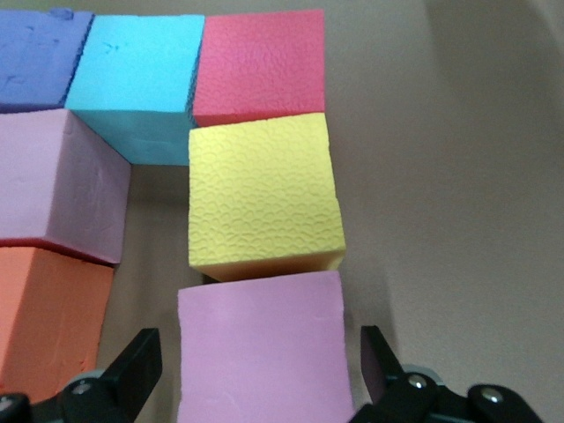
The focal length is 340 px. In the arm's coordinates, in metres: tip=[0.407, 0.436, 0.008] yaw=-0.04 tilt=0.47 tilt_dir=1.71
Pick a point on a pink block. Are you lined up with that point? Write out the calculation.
Pink block: pixel (262, 348)
Where the gripper would land: (261, 337)
Error right in the picture: about 0.007 m
Error up in the picture: about -0.004 m
Picture right, in the arm's axes = (cos(yaw), sin(yaw)) = (cos(-0.04), sin(-0.04)) = (0.999, -0.040)
Picture up, in the arm's axes = (-sin(yaw), cos(yaw)) = (0.040, 0.999)
Move = error right * picture right + error up * picture up = 0.007 * (0.999, -0.040) + (-0.004) * (0.040, 0.999) = (0.007, -0.004) m
Target = tip + move = (0.407, 0.436) + (0.007, -0.004) = (0.414, 0.432) m
Length of the move = sqrt(0.007^2 + (-0.004)^2) = 0.008 m
Lined up (within 0.02 m)? 0.008 < 0.02, so yes
